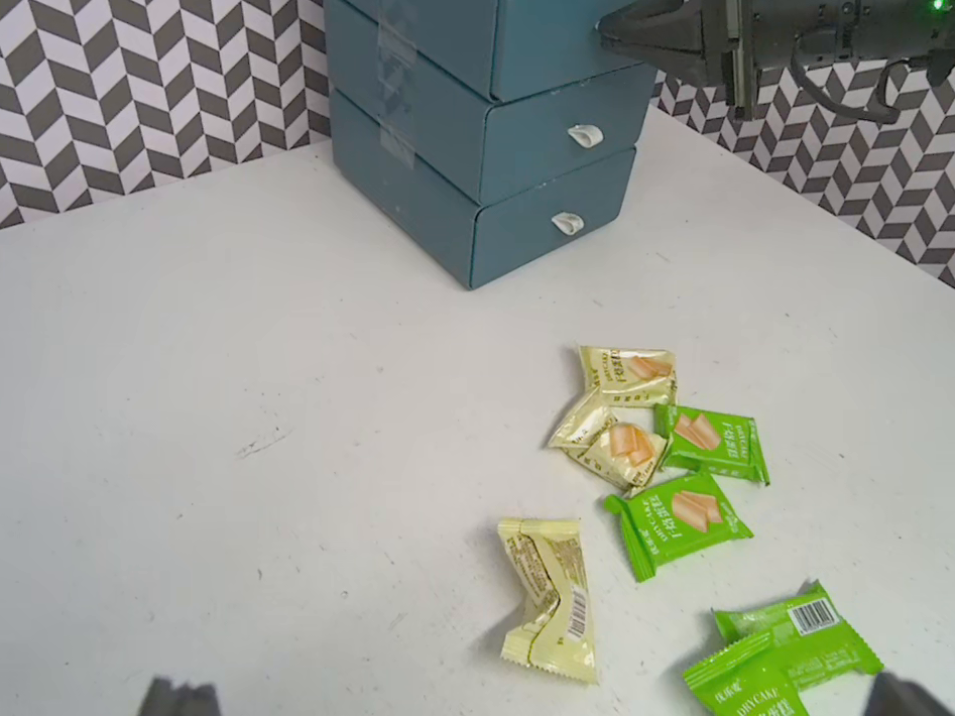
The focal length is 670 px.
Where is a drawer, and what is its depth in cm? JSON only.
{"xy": [494, 148], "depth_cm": 47.3}
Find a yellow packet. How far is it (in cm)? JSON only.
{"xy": [548, 643], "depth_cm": 34.6}
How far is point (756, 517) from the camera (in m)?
0.440
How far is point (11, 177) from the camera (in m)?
0.513
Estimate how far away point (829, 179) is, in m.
0.784
